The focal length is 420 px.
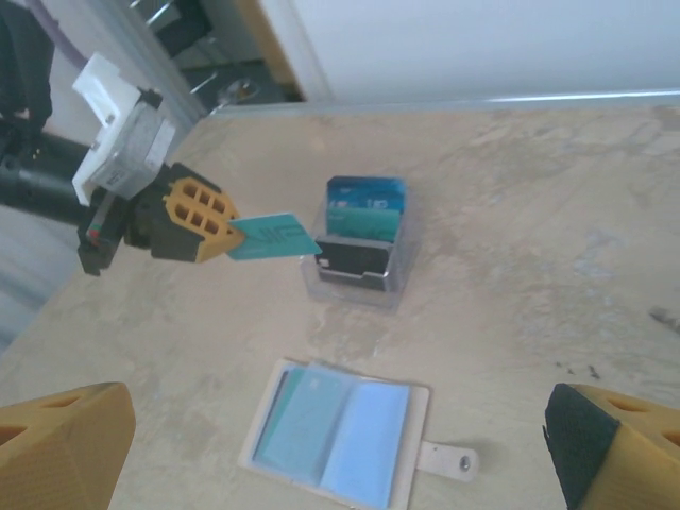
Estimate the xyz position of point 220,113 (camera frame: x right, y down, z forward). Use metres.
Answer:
(-0.239, -0.284, 0.852)

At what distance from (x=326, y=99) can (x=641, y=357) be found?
68.3 cm

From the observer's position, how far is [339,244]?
430mm

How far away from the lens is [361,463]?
1.136ft

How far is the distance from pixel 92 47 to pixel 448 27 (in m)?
0.59

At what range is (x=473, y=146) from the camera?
528 millimetres

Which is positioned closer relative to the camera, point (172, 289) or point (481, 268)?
point (481, 268)

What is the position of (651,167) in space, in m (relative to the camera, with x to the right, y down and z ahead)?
(0.316, -0.086, 0.417)

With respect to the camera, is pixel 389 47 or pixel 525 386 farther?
pixel 389 47

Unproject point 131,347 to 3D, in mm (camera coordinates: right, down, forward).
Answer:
(-265, 123, 535)

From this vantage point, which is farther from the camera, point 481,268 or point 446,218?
point 446,218

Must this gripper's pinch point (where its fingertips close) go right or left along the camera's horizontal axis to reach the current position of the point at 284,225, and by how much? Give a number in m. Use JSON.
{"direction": "left", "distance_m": 0.040}

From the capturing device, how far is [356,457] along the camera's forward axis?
351 millimetres

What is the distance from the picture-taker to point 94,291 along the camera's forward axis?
2.091ft

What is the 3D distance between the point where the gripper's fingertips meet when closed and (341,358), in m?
0.33

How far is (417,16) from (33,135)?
53.3 centimetres

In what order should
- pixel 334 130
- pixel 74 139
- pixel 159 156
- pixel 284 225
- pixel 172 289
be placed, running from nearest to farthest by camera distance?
pixel 159 156
pixel 284 225
pixel 172 289
pixel 334 130
pixel 74 139

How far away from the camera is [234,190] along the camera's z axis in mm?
664

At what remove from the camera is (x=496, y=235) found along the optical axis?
43.6 cm

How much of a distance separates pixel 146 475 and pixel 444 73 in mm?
670

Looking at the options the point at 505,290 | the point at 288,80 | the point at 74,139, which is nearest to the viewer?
the point at 505,290

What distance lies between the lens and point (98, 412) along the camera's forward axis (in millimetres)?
82

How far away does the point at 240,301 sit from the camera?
514 millimetres

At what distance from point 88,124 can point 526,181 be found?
2.366 feet

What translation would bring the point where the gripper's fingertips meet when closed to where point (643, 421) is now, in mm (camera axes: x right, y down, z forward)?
(53, -4, -21)

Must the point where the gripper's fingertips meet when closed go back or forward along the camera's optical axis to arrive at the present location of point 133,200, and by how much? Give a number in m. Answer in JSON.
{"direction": "forward", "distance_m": 0.176}

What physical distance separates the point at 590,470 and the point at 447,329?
1.053 ft
